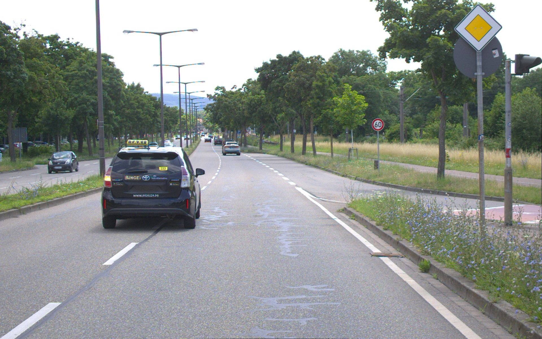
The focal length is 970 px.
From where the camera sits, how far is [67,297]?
1000cm

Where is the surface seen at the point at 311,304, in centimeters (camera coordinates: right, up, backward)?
(42, -138, -972)

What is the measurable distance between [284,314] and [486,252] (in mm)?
2363

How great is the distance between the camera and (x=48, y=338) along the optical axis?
7.91 meters

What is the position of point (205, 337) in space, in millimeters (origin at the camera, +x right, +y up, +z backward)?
(-528, -1411, -8009)

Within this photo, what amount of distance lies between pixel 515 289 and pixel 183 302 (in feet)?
10.7

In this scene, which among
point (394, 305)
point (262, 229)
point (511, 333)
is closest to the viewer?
point (511, 333)

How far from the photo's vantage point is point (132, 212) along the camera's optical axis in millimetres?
16947

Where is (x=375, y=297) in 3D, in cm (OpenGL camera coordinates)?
(112, -137, -1016)

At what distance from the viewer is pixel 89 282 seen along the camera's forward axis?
1122 cm

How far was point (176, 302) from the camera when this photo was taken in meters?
9.87

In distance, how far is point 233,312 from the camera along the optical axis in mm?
9215

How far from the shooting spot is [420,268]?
501 inches

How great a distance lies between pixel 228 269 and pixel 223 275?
617 millimetres

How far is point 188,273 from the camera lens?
39.8ft

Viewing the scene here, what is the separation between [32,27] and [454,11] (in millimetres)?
49192

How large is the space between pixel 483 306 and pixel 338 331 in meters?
1.85

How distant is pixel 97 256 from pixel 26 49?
56.8m

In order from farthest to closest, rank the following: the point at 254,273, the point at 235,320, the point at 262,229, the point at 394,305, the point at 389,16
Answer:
the point at 389,16
the point at 262,229
the point at 254,273
the point at 394,305
the point at 235,320

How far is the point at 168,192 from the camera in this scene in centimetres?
1703

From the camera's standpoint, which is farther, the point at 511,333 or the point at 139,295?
the point at 139,295

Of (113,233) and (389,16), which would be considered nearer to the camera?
(113,233)

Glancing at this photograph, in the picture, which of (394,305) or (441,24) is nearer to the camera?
(394,305)
